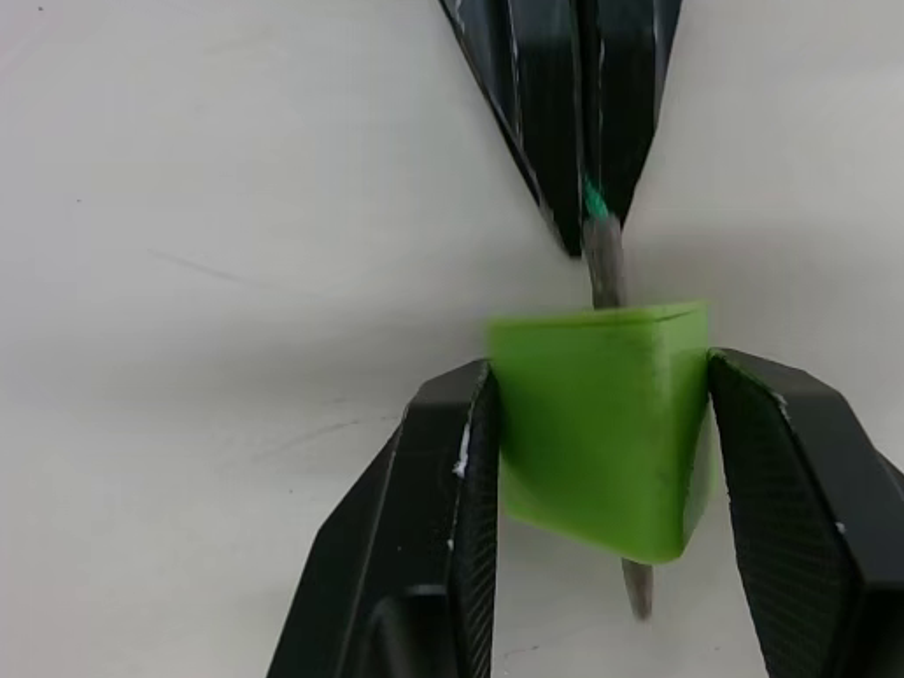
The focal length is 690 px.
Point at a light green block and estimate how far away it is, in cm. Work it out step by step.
Position in the image: (603, 386)
Edge pixels: (596, 310), (612, 549)
Apparent size = sqrt((612 - 596)**2 + (549 - 310)**2) = 240 px
Real size ~ 3.1 cm
Distance = focal length * real size / apparent size = 690 * 3.1 / 240 = 8.9 cm
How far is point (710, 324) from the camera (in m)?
0.103
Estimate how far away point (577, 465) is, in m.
0.089
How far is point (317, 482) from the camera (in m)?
0.101
